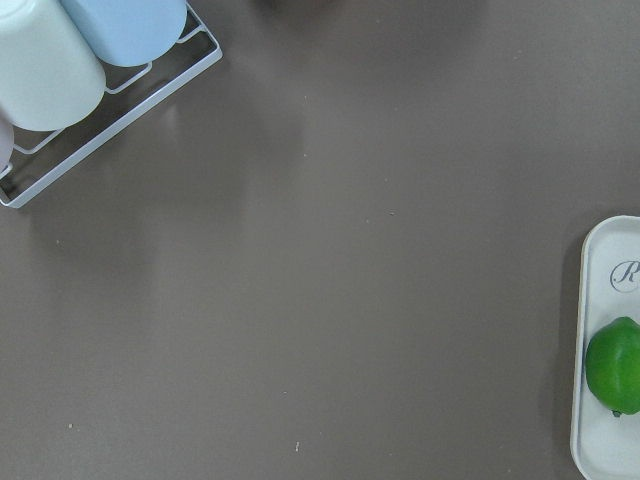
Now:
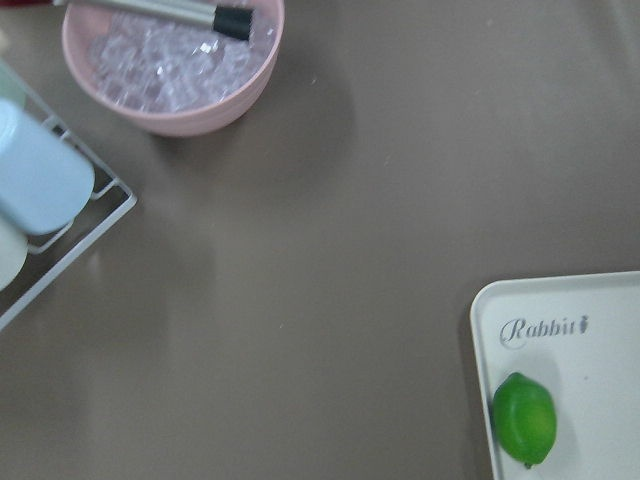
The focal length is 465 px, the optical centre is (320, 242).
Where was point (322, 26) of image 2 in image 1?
out of view
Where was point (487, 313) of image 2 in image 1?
[601, 248]
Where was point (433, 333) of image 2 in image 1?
[535, 258]
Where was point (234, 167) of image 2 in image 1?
[339, 31]
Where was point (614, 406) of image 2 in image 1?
out of view
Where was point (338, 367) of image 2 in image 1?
[422, 276]
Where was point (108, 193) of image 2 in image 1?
[192, 40]
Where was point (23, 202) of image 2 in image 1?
[110, 20]
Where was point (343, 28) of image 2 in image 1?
out of view
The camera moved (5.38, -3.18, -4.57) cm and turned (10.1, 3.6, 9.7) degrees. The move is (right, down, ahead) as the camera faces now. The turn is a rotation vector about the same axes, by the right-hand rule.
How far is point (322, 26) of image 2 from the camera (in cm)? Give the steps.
In image 1: out of view, so can't triangulate
Depth by eye ≈ 53.7 cm
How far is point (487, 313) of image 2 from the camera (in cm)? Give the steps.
In image 1: (601, 248)
Lens distortion: small
Without the rotation = (601, 248) rotated by (-10.1, -3.6, -9.7) degrees = (569, 285)
Parallax in x = 569 − 487 = 82 px
Pixels from centre = 569 − 320 = 249 px
Depth = (focal length × move right − pixels from centre × move ahead) / parallax = (465 × 5.38 − 249 × (-4.57)) / 82 = (2501.7 − (-1137.93)) / 82 = 3639.63 / 82 = 44.4 cm
